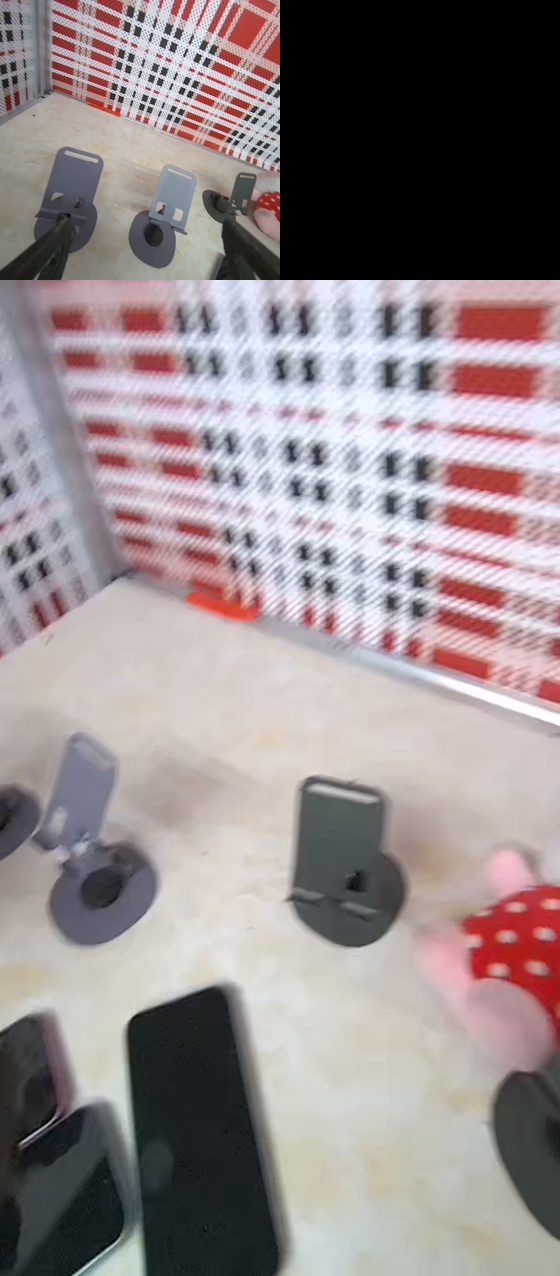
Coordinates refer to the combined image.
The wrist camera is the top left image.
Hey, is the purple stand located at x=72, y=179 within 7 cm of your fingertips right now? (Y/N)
N.
